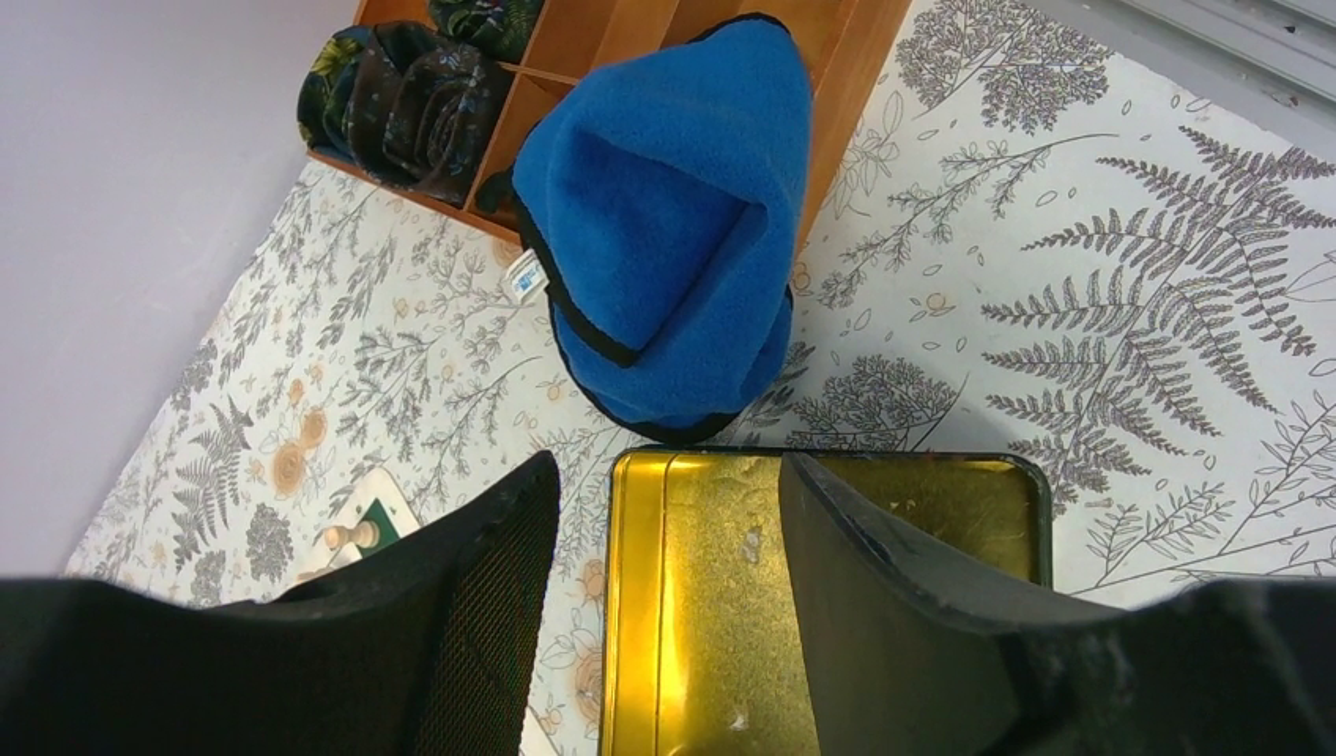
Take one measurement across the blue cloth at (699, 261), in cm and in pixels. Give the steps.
Actual span ~ 13.6 cm
Endpoints: (634, 60), (746, 405)
Apparent span = sqrt((746 - 634)**2 + (405 - 60)**2) = 363 px
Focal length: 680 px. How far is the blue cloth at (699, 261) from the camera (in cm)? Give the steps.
Distance from the camera = focal length * actual span / apparent span = 680 * 13.6 / 363 = 25.5 cm
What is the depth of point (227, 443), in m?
0.554
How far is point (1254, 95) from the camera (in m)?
0.258
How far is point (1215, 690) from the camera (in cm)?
3.4
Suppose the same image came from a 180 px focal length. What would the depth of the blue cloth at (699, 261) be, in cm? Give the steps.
Distance from the camera = focal length * actual span / apparent span = 180 * 13.6 / 363 = 6.7 cm
